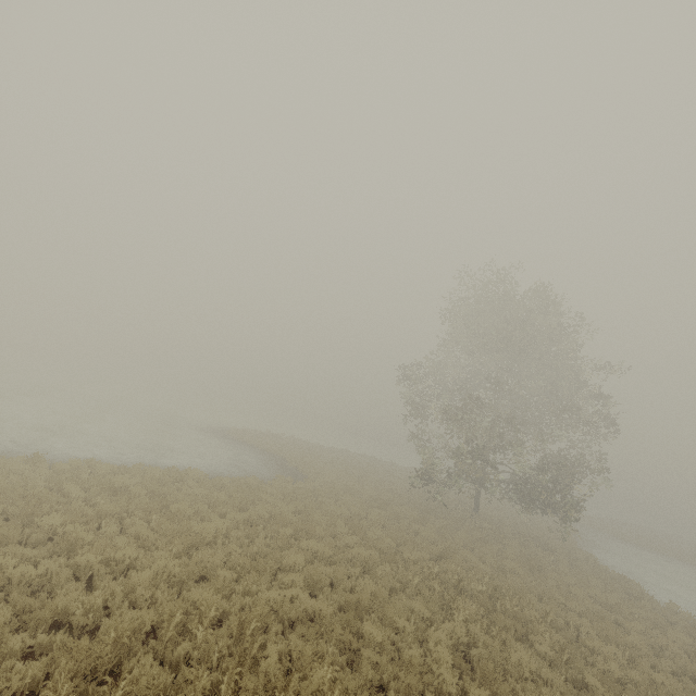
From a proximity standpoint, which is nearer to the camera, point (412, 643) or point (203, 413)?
point (412, 643)

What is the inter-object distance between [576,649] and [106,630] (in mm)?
12441

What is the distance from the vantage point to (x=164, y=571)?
8.70 m

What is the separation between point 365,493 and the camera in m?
22.0

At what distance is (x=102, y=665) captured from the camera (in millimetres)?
5684

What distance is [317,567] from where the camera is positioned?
36.5 ft

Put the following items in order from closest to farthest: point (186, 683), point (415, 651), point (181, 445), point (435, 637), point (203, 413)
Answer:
point (186, 683)
point (415, 651)
point (435, 637)
point (181, 445)
point (203, 413)

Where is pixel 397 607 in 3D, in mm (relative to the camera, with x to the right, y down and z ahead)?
(1383, 7249, 9727)

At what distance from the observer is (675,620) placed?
15383 mm

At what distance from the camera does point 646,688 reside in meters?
8.77

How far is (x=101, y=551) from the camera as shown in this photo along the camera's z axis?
863cm

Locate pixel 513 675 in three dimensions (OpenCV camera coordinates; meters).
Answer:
(3.99, 7.90, 8.38)

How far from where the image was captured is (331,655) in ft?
24.2

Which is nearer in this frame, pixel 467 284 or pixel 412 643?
pixel 412 643

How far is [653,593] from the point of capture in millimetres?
20234

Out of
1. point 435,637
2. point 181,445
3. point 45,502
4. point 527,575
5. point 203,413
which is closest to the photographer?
point 435,637

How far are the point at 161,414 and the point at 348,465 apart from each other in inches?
743

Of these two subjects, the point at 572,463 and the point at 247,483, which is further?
the point at 572,463

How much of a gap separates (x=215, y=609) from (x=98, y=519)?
4909mm

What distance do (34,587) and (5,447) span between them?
10.9 metres
